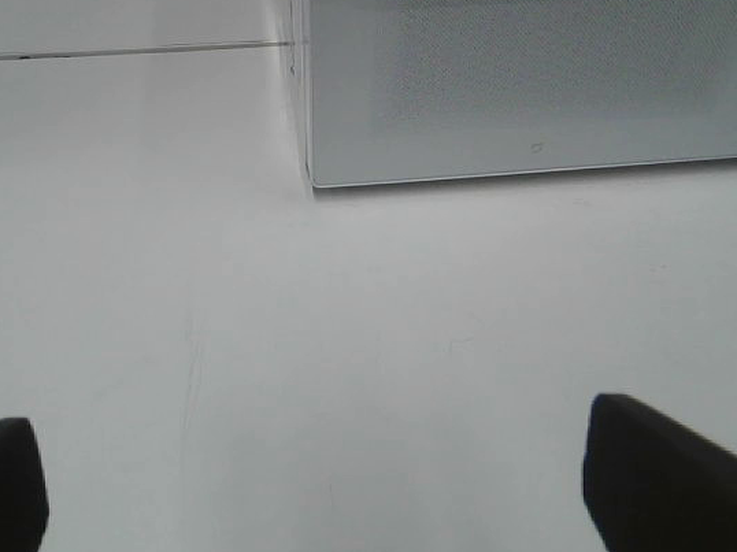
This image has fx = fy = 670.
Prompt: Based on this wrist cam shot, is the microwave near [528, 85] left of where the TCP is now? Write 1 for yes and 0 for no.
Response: 0

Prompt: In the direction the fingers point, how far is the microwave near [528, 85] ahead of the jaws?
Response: 38.5 centimeters

